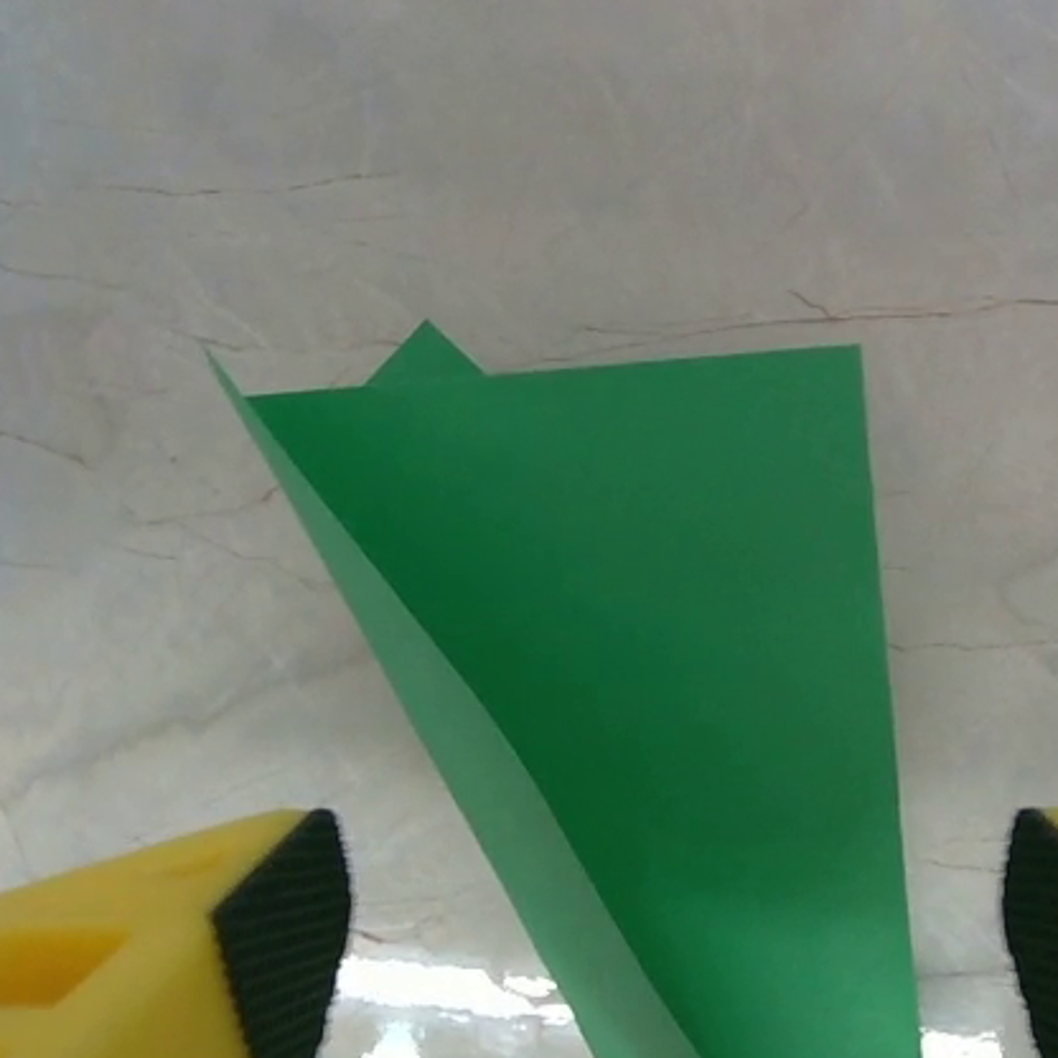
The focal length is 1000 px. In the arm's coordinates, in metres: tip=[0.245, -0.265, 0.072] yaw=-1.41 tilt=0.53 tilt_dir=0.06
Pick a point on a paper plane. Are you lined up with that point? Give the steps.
Paper plane: pixel (680, 687)
Spot straight below the gripper: (650, 762)
Error right in the picture ≈ 0.005 m
Error up in the picture ≈ 0.010 m
Picture right, in the arm's axes = (cos(yaw), sin(yaw)) = (cos(-1.41), sin(-1.41)) = (0.160, -0.987)
Picture up, in the arm's axes = (-sin(yaw), cos(yaw)) = (0.987, 0.160)
Move = error right × picture right + error up × picture up = 0.005 × (0.160, -0.987) + 0.010 × (0.987, 0.160) = (0.011, -0.003) m
Target = tip + move = (0.245, -0.265) + (0.011, -0.003) = (0.256, -0.268) m
Distance to move = √(0.011² + (-0.003)²) = 0.011 m
Lined up (within 0.02 m)? 0.011 < 0.02, so yes
